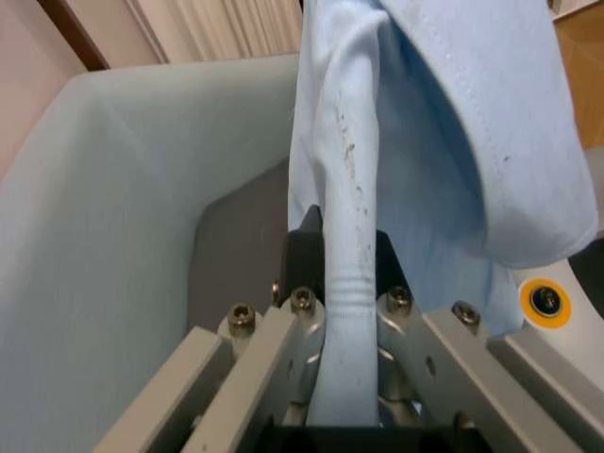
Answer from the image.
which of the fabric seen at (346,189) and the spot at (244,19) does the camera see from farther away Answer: The spot at (244,19)
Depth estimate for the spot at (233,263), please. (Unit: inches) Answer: 30.3 inches
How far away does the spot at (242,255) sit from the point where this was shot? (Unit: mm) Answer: 775 millimeters
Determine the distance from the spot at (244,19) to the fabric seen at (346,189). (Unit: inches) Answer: 45.5 inches
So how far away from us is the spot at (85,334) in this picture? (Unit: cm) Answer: 49.8 centimeters
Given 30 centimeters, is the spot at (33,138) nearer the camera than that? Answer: Nope
